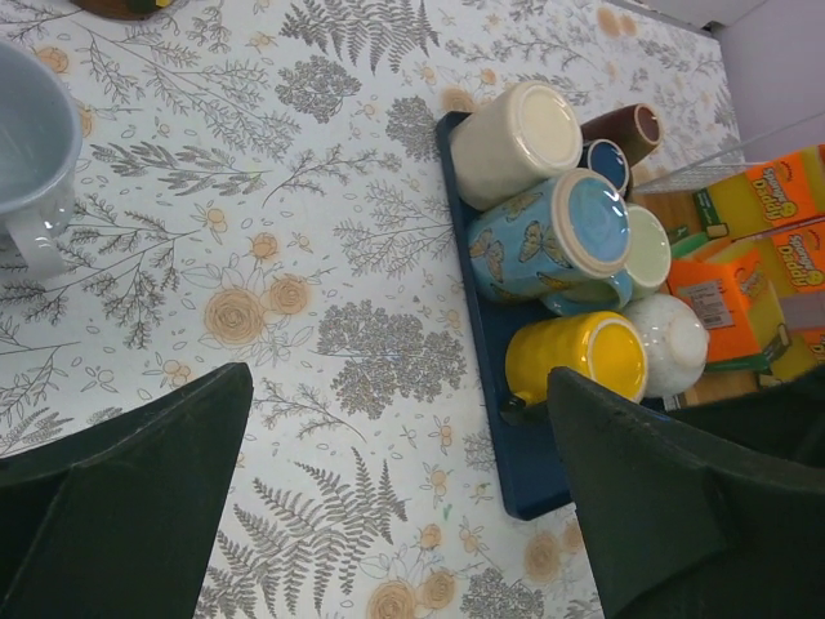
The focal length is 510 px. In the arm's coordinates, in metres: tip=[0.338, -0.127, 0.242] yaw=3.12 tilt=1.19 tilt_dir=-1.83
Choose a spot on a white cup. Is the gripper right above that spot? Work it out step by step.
White cup: pixel (520, 142)
Where the gripper would land: (235, 412)
Error right in the image ~ 0.171 m
Error up in the image ~ 0.201 m
Image right, in the arm's axes = (cos(yaw), sin(yaw)) = (cos(3.12), sin(3.12)) = (-1.000, 0.022)
Image up, in the arm's axes = (-sin(yaw), cos(yaw)) = (-0.022, -1.000)
Move = error right * image right + error up * image up = 0.171 * (-1.000, 0.022) + 0.201 * (-0.022, -1.000) = (-0.175, -0.197) m
Target = tip + move = (0.338, -0.127) + (-0.175, -0.197) = (0.163, -0.324) m
Length of the move = sqrt((-0.175)**2 + (-0.197)**2) = 0.264 m
Lined up (within 0.02 m)? 0.264 >= 0.02, so no
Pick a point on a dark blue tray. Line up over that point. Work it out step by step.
Dark blue tray: pixel (531, 473)
Where the gripper would land: (235, 412)
Error right in the image ~ 0.254 m
Error up in the image ~ -0.045 m
Image right, in the arm's axes = (cos(yaw), sin(yaw)) = (cos(3.12), sin(3.12)) = (-1.000, 0.022)
Image up, in the arm's axes = (-sin(yaw), cos(yaw)) = (-0.022, -1.000)
Move = error right * image right + error up * image up = 0.254 * (-1.000, 0.022) + (-0.045) * (-0.022, -1.000) = (-0.253, 0.051) m
Target = tip + move = (0.338, -0.127) + (-0.253, 0.051) = (0.085, -0.076) m
Length of the move = sqrt((-0.253)**2 + 0.051**2) = 0.258 m
Lined up before moving (within 0.02 m)? 0.258 >= 0.02, so no
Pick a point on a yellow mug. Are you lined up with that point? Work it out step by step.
Yellow mug: pixel (600, 344)
Where the gripper would land: (235, 412)
Error right in the image ~ 0.248 m
Error up in the image ~ 0.054 m
Image right, in the arm's axes = (cos(yaw), sin(yaw)) = (cos(3.12), sin(3.12)) = (-1.000, 0.022)
Image up, in the arm's axes = (-sin(yaw), cos(yaw)) = (-0.022, -1.000)
Move = error right * image right + error up * image up = 0.248 * (-1.000, 0.022) + 0.054 * (-0.022, -1.000) = (-0.249, -0.049) m
Target = tip + move = (0.338, -0.127) + (-0.249, -0.049) = (0.089, -0.176) m
Length of the move = sqrt((-0.249)**2 + (-0.049)**2) = 0.254 m
Lined up (within 0.02 m)? 0.254 >= 0.02, so no
